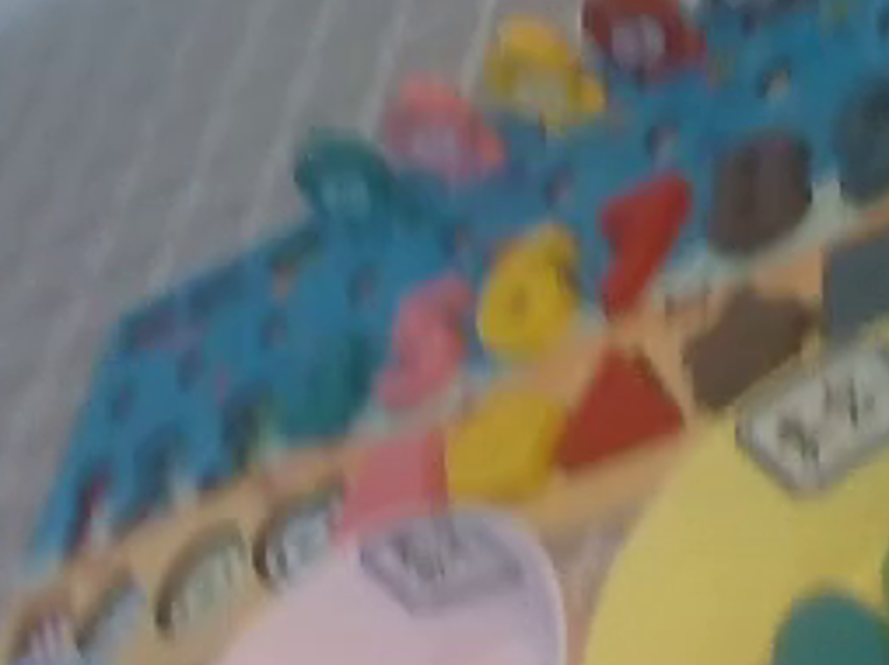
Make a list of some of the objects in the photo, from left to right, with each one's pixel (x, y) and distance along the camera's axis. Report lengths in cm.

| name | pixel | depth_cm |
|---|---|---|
| pink puzzle piece | [400, 477] | 55.3 |
| pink puzzle piece | [428, 344] | 58.4 |
| pink puzzle piece | [428, 124] | 61.9 |
| yellow puzzle piece | [502, 453] | 52.1 |
| yellow puzzle piece | [526, 299] | 56.5 |
| yellow puzzle piece | [533, 71] | 60.7 |
| red puzzle piece | [624, 407] | 50.3 |
| red puzzle piece | [642, 225] | 55.2 |

